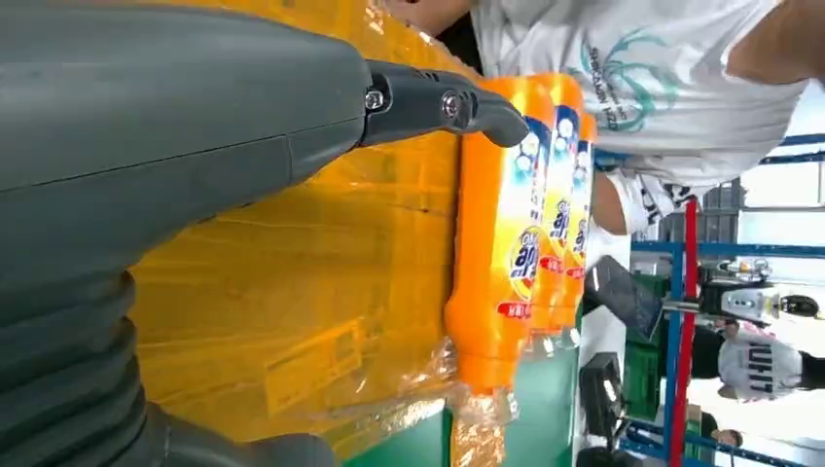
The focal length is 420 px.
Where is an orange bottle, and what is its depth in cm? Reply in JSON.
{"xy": [502, 172], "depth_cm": 35.1}
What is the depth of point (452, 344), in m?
0.404
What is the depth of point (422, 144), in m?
0.349
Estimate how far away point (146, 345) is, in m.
0.178
